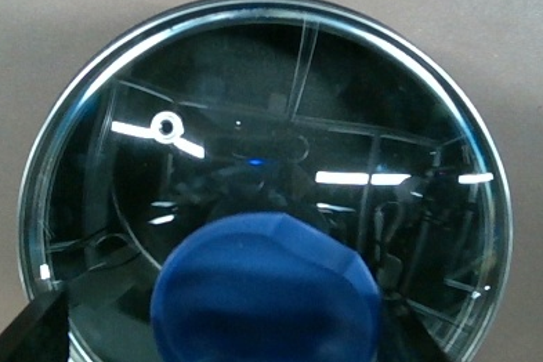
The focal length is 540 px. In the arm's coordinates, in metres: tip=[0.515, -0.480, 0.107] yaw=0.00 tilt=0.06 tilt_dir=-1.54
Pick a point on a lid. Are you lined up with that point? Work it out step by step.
Lid: pixel (238, 104)
Where the gripper would land: (226, 325)
Gap right in the picture ~ 0.004 m
Gap up in the picture ~ 0.063 m
Picture right, in the arm's axes = (cos(yaw), sin(yaw)) = (cos(0.00), sin(0.00)) = (1.000, 0.000)
Picture up, in the arm's axes = (-sin(yaw), cos(yaw)) = (0.000, 1.000)
Move = gap right * picture right + gap up * picture up = 0.004 * (1.000, 0.000) + 0.063 * (0.000, 1.000) = (0.004, 0.063) m
Target = tip + move = (0.515, -0.480) + (0.004, 0.063) = (0.519, -0.417) m
Length of the move = sqrt(0.004**2 + 0.063**2) = 0.063 m
Lined up (within 0.02 m)? 0.063 >= 0.02, so no
